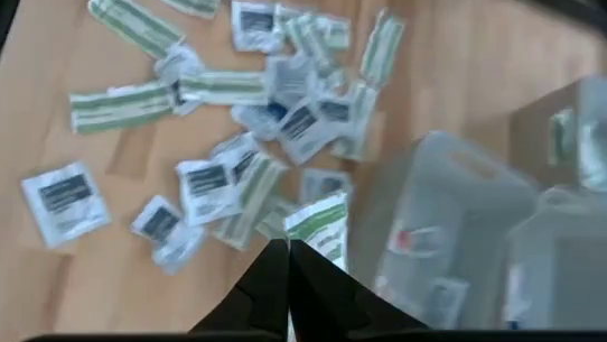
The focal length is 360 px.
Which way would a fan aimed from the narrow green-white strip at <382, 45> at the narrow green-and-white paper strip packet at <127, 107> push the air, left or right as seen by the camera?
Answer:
left
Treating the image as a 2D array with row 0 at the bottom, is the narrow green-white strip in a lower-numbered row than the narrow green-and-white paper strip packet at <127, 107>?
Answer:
no
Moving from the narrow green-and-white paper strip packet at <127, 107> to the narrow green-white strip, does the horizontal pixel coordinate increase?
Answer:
yes
